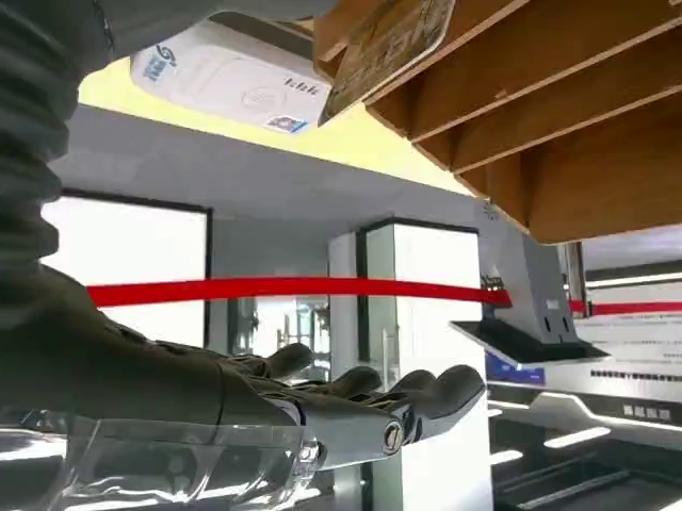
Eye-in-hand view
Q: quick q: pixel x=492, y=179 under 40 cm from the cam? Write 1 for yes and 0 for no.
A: 1
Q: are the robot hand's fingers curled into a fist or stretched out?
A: stretched out
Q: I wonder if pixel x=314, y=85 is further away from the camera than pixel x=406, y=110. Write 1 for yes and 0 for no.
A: 1
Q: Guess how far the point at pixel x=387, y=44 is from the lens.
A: 12.9 cm
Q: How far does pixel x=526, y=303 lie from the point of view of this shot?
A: 124.2 cm
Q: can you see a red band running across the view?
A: Yes, a red band runs across the view behind the robot hand.
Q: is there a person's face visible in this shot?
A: no
